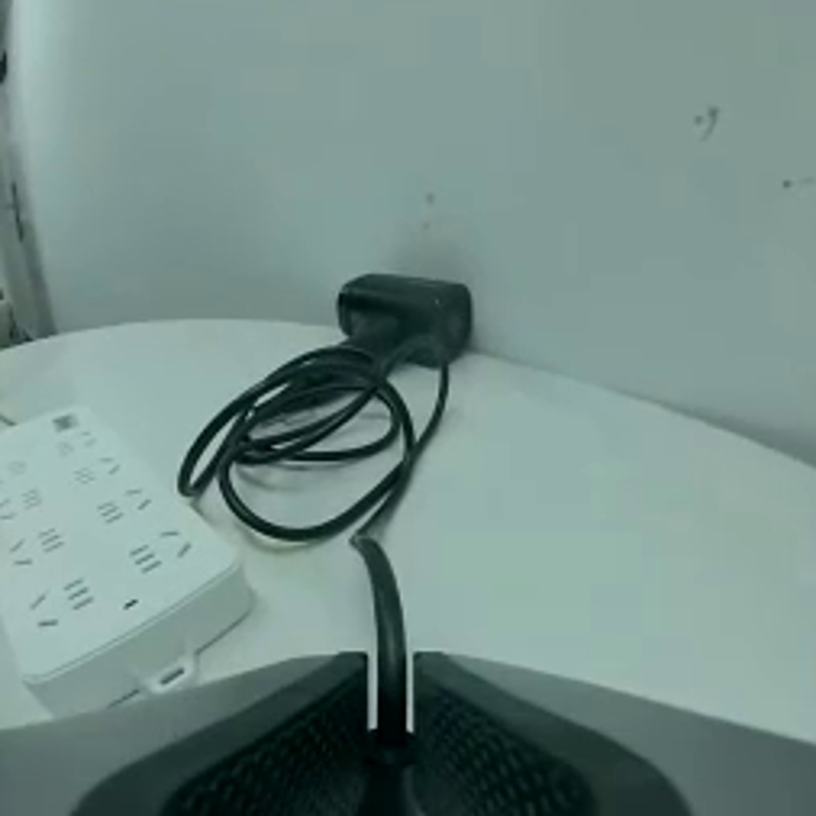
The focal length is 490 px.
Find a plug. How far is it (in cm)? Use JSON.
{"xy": [395, 317], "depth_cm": 42.1}
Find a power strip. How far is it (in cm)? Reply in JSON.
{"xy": [114, 585], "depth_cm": 16.7}
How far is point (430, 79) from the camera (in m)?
0.393
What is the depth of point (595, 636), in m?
0.174
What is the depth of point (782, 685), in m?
0.142
